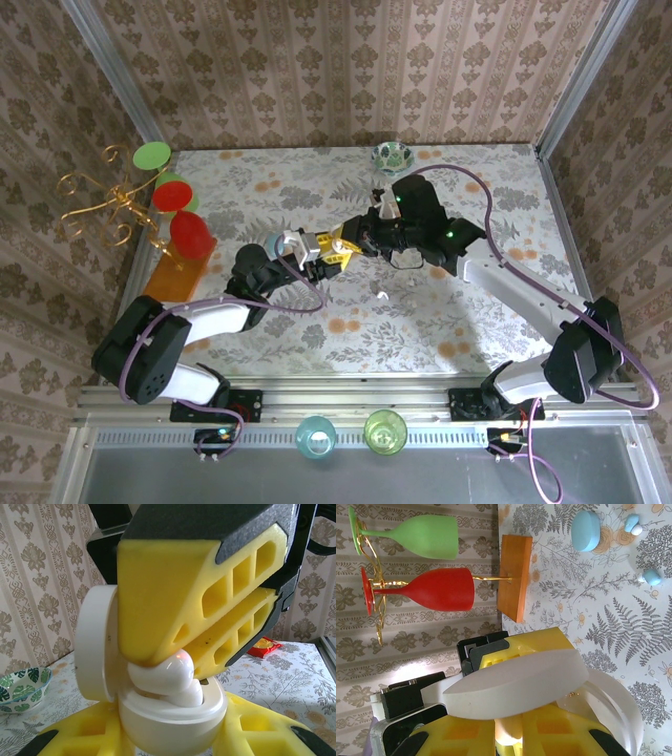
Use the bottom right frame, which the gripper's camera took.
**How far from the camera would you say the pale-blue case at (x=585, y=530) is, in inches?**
Approximately 12.1 inches.

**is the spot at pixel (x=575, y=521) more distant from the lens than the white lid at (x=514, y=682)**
yes

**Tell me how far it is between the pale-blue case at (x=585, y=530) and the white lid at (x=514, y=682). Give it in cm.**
roughly 32.4 centimeters

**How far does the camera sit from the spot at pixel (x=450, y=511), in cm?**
That's 61.2 centimeters.

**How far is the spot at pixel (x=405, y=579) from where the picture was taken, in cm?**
Its depth is about 58.9 centimeters.

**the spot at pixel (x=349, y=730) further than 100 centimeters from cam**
no

